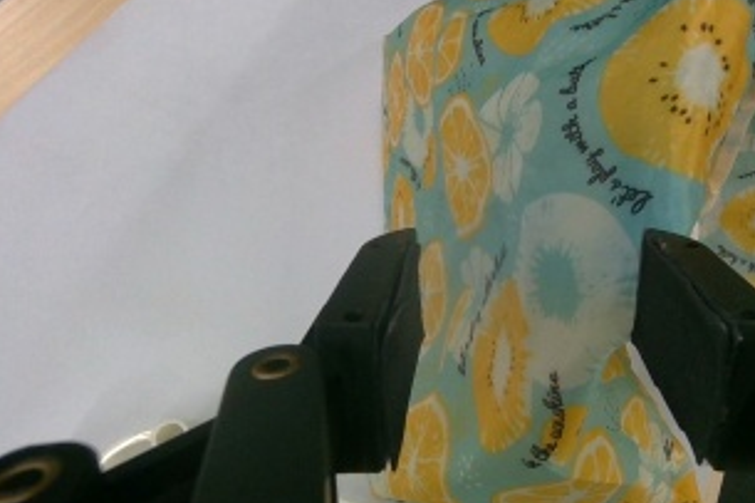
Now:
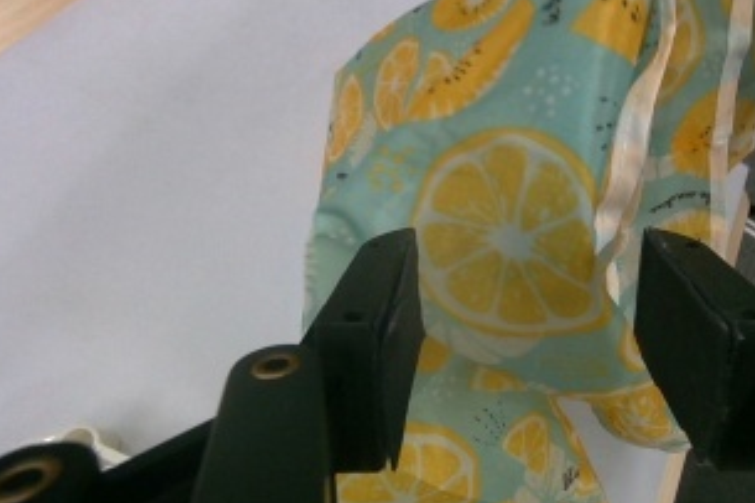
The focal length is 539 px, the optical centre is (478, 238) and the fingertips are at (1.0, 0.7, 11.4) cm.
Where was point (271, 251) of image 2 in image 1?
[332, 244]
